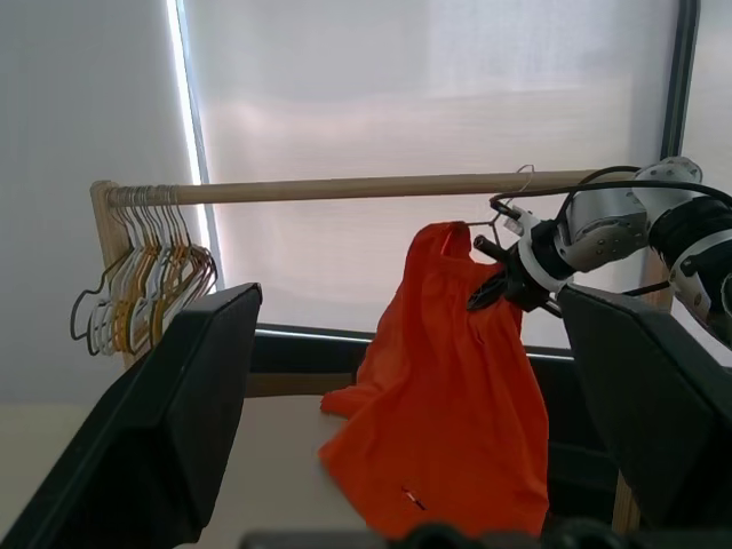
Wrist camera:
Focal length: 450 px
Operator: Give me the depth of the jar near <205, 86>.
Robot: not found
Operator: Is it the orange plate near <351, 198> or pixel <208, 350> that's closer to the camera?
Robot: not in frame
Operator: Based on this photo, what's the distance between pixel <482, 364> and pixel <308, 458>?
Robot: 0.263 m
Operator: Give me the depth of the wooden rail near <366, 187>.
Robot: 0.711 m
